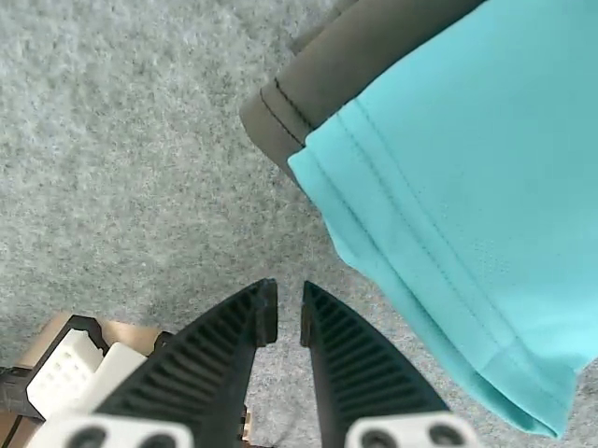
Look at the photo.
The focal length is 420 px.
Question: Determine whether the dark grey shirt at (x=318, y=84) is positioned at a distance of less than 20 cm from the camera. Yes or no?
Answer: Yes.

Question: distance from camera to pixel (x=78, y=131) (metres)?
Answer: 0.200 m.

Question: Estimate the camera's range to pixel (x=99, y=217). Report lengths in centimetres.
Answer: 22.0 cm.

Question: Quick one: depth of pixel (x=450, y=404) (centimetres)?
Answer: 27.4 cm.

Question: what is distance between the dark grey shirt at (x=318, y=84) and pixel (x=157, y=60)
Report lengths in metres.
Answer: 0.094 m.

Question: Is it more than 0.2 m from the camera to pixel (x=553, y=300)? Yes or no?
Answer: No.

